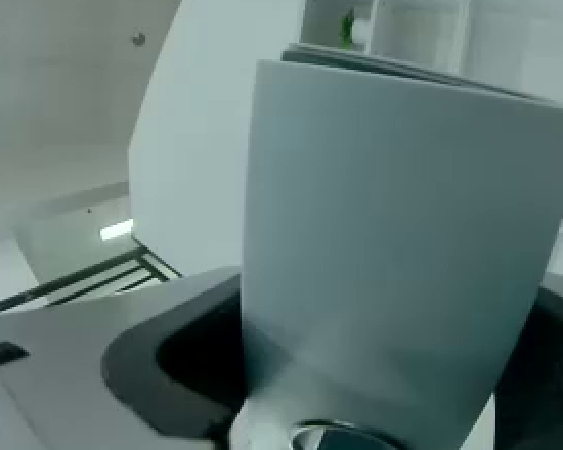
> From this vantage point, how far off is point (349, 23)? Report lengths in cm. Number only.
95.4
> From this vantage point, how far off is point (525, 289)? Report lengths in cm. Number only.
6.8
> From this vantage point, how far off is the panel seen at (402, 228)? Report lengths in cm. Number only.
7.1
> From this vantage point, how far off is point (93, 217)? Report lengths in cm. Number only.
384.2
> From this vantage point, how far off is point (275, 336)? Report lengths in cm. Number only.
9.8
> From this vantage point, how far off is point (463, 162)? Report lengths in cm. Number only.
6.0
